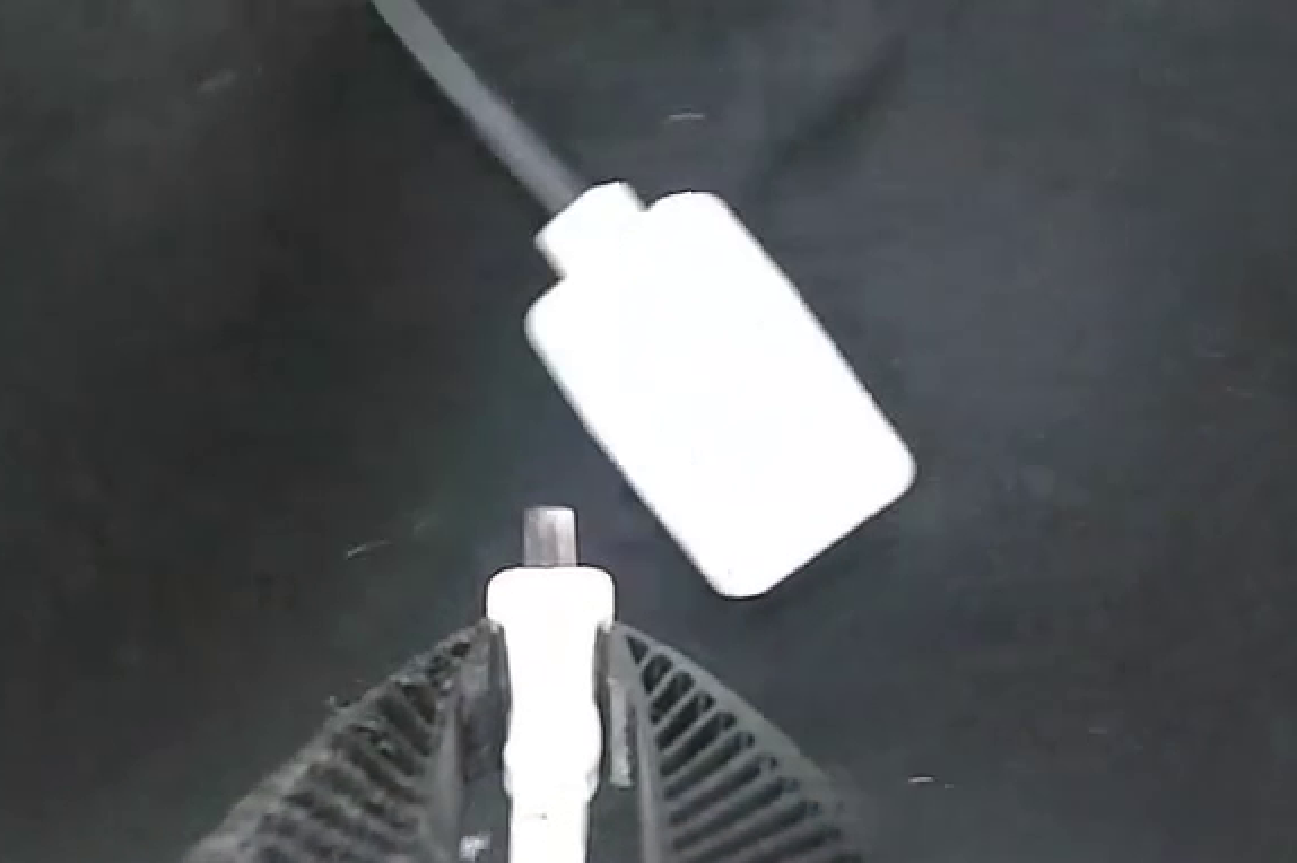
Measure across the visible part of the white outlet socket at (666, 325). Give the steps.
True span ≈ 6.0 cm
Endpoints: (576, 199), (826, 548)
Span in the image = √((826 − 576)² + (548 − 199)²) = 429 px
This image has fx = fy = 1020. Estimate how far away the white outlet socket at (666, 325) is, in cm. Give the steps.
Distance from the camera = focal length × true span ÷ span in the image = 1020 × 6.0 ÷ 429 = 14.3 cm
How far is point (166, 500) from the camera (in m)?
0.15
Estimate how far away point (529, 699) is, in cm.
12.2
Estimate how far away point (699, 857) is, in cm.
9.2
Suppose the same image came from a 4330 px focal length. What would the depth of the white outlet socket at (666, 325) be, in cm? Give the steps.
Distance from the camera = focal length × true span ÷ span in the image = 4330 × 6.0 ÷ 429 = 60.6 cm
